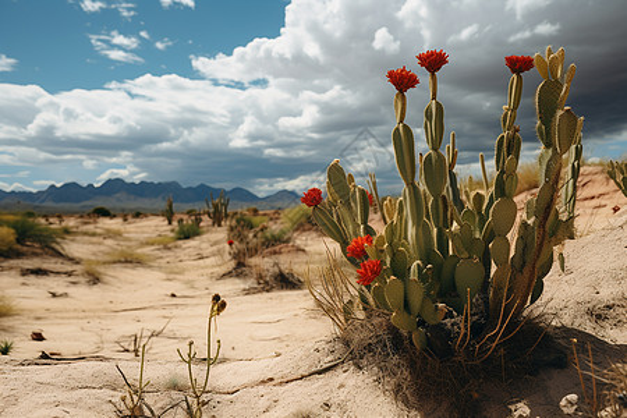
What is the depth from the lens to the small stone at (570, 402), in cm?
197.6
